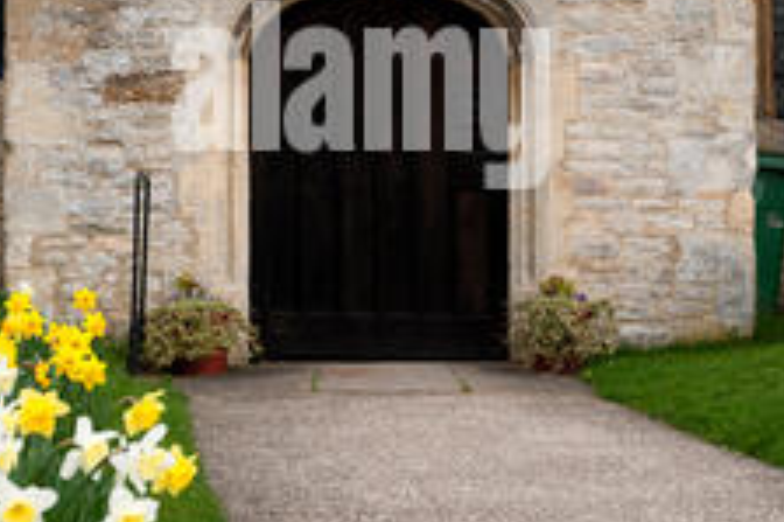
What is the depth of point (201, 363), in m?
10.172
